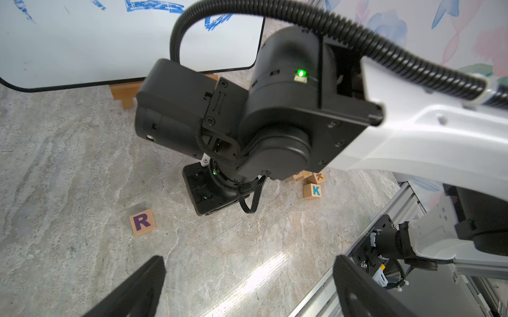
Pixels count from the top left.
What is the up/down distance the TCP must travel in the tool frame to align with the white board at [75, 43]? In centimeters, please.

11.4 cm up

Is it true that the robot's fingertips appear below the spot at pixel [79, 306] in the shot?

no

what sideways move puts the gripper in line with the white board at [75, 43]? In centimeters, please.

23.7 cm to the left

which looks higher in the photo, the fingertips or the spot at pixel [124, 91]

the spot at pixel [124, 91]

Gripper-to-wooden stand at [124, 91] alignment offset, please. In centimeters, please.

20.8 cm to the left; 5.2 cm up

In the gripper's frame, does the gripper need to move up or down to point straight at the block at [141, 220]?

down

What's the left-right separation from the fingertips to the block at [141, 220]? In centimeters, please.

16.3 cm to the left

